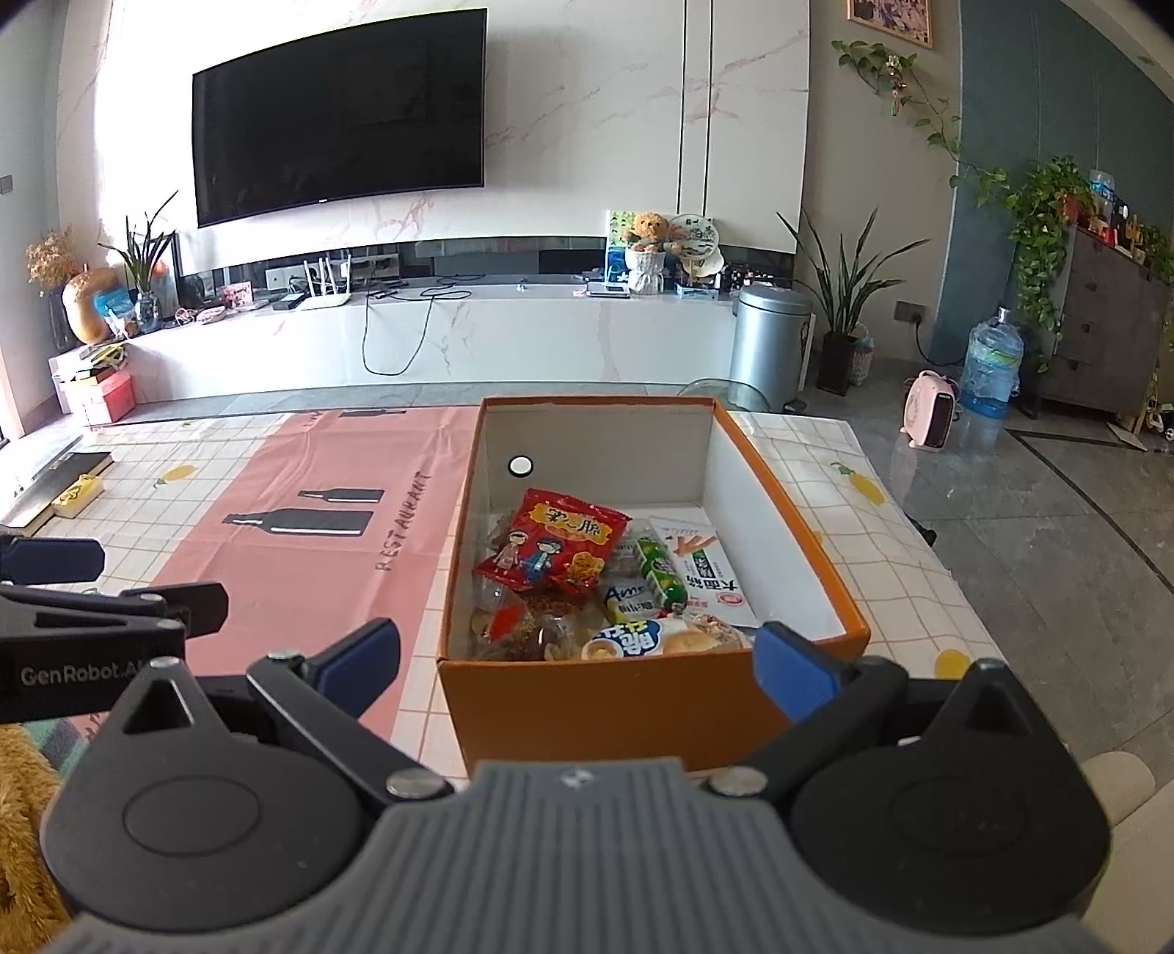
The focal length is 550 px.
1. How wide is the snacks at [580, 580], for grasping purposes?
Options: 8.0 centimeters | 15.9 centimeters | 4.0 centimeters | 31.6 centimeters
8.0 centimeters
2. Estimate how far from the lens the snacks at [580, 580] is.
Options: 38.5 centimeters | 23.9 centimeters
38.5 centimeters
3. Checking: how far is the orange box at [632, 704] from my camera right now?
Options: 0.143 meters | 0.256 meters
0.256 meters
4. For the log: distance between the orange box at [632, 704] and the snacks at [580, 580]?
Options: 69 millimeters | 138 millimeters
138 millimeters
